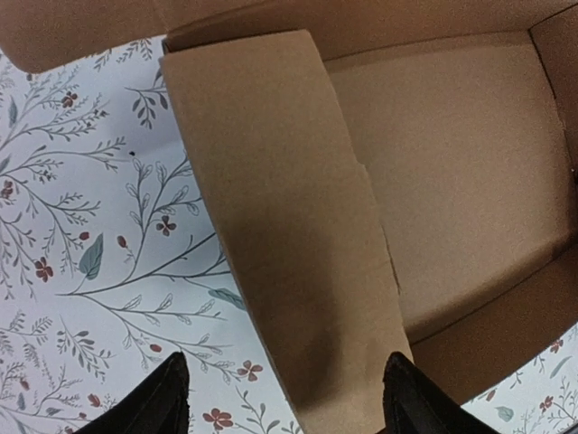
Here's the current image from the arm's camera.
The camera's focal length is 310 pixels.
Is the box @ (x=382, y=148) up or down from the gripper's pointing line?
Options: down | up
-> up
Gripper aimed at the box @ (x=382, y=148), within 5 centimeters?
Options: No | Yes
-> No
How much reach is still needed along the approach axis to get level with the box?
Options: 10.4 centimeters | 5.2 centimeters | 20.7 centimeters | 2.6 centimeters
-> 10.4 centimeters
